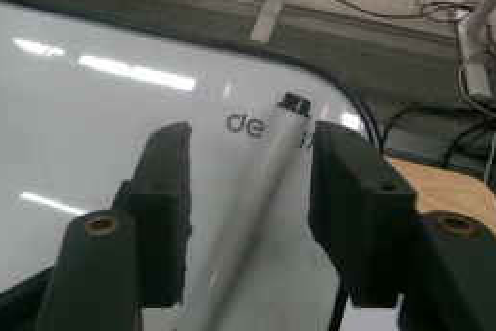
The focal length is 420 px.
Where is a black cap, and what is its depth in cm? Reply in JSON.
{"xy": [293, 102], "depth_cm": 12.0}
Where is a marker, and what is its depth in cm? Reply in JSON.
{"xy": [285, 129], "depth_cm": 12.1}
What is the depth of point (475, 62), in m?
1.486
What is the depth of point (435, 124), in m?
1.343
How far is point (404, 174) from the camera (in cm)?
40.0
